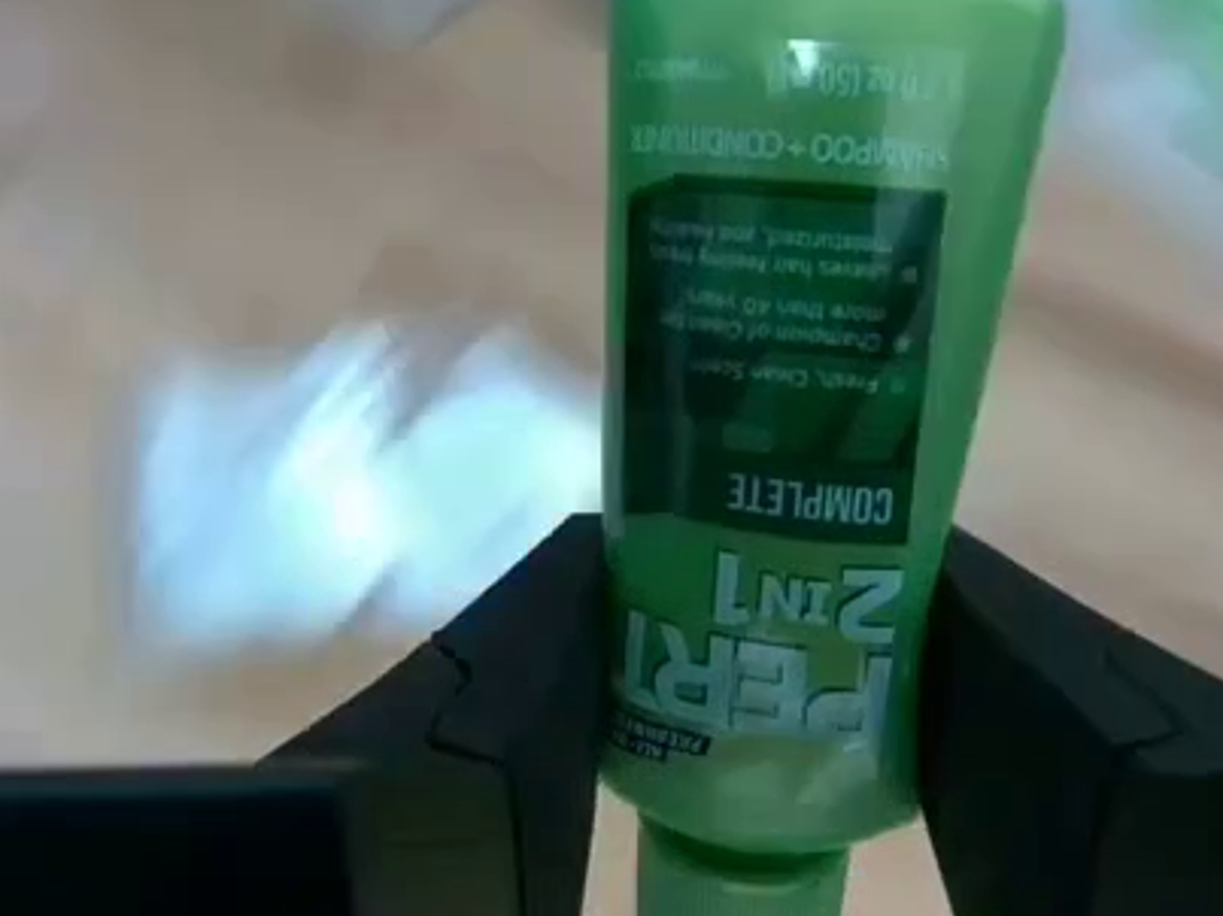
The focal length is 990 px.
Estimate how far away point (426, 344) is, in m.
0.305
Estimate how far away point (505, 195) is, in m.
0.315
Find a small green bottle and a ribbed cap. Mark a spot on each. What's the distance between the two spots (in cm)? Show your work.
Small green bottle: at (833, 71), depth ≈ 7.3 cm
Ribbed cap: at (723, 902), depth ≈ 8.8 cm
Gap across the image ≈ 7.0 cm
Depth gap = 8.8 - 7.3 = 1.5 cm
Straight-line distance = sqrt(gap across the image^2 + depth gap^2) = sqrt(7.0^2 + 1.5^2) = 7.2 cm
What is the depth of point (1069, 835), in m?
0.067
